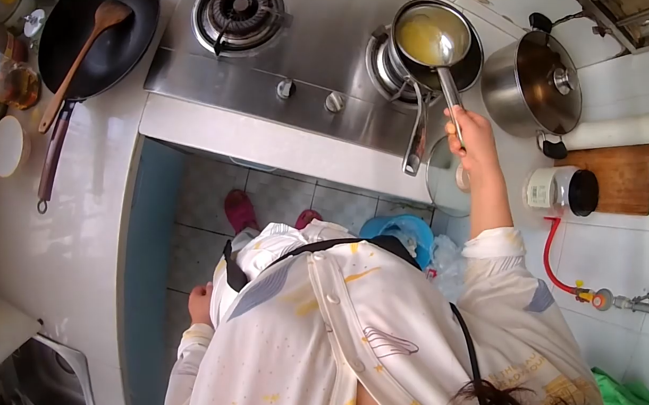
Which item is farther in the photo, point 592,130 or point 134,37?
point 592,130

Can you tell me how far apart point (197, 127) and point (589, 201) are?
3.003 feet

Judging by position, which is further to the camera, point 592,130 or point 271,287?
point 592,130

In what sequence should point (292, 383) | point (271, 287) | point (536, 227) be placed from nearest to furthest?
point (292, 383), point (271, 287), point (536, 227)

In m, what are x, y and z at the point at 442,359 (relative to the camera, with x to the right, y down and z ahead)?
(0.096, 0.136, 0.242)

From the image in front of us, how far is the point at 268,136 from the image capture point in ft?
2.086

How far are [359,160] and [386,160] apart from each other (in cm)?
6.4

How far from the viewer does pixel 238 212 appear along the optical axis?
132.0 centimetres

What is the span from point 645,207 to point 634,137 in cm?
17.7

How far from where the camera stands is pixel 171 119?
0.580 meters

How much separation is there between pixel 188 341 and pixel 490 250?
0.480 m

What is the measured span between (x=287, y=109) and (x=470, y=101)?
0.477 m

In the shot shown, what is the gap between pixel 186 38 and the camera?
1.877 ft

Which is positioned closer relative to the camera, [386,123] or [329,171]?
[329,171]

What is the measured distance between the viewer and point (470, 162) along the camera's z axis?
1.483 ft

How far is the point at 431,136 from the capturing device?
701mm

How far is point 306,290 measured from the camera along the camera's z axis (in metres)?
0.357

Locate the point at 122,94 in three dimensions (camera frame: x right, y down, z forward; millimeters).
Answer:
(-420, -207, 548)

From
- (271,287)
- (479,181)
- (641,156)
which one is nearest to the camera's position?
(271,287)

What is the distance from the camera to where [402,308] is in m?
0.295

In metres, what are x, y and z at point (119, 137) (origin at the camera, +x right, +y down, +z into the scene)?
(-0.419, -0.121, 0.557)

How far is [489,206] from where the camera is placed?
42.4cm

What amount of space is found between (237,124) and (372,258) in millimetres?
382
